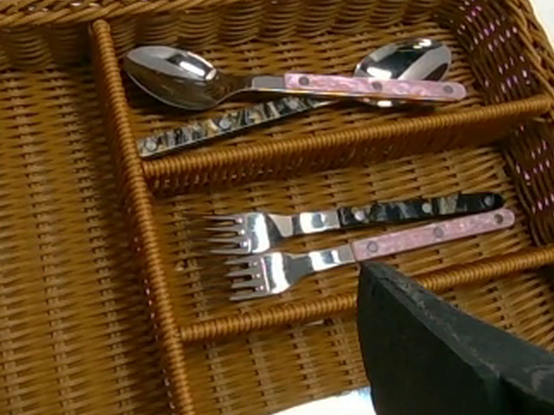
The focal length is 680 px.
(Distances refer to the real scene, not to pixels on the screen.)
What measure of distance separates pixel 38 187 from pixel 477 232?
0.265 metres

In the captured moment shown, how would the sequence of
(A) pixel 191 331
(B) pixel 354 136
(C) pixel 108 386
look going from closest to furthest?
1. (A) pixel 191 331
2. (C) pixel 108 386
3. (B) pixel 354 136

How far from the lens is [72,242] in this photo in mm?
359

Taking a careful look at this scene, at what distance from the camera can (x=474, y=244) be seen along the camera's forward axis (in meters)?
0.439

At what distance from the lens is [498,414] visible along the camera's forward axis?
8.4 cm

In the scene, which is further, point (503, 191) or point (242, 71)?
point (503, 191)

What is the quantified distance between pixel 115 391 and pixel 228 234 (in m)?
0.108

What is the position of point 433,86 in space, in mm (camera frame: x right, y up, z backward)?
(93, 73, -422)

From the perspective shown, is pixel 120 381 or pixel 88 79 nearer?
pixel 120 381

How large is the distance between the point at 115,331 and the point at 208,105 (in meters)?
0.140

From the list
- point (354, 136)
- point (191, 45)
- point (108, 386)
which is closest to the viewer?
point (108, 386)

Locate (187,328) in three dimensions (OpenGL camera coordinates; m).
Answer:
(-0.042, -0.056, -0.312)

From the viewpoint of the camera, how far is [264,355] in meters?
0.377

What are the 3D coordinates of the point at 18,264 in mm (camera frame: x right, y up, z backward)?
(-138, -31, -345)

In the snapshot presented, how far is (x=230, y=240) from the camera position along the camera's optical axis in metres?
0.385

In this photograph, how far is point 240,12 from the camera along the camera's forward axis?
0.393 metres

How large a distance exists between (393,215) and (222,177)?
109mm

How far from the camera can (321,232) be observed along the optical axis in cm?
40.6

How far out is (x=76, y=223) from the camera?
36.3 centimetres

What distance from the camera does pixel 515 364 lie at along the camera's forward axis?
0.091 metres

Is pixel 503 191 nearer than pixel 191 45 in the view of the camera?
No

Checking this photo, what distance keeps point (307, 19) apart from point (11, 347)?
0.261 m

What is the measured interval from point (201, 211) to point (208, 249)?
0.023 meters
